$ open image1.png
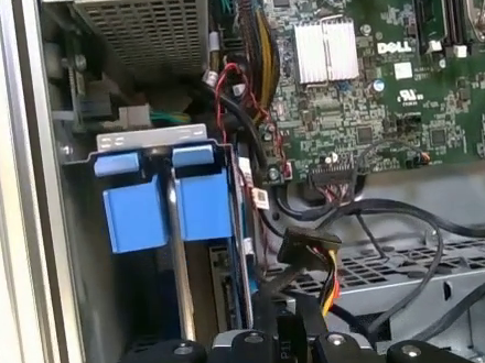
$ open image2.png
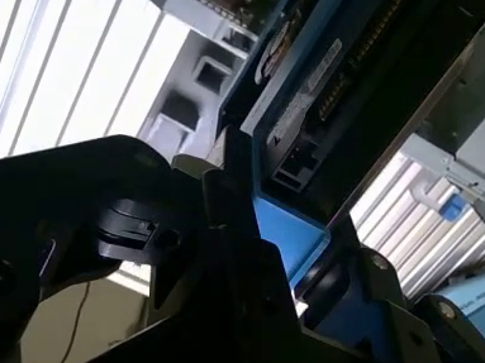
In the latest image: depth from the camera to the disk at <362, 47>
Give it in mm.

About 123 millimeters.

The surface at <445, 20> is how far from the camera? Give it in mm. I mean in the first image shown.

It's 300 millimeters away.

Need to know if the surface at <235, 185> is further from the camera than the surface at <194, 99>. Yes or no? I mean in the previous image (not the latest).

no

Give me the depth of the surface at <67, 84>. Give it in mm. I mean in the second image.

Somewhere near 502 millimeters.

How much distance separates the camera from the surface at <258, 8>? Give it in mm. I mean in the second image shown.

444 millimeters from the camera.

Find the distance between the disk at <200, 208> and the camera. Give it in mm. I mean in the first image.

It's roughly 183 millimeters from the lens.

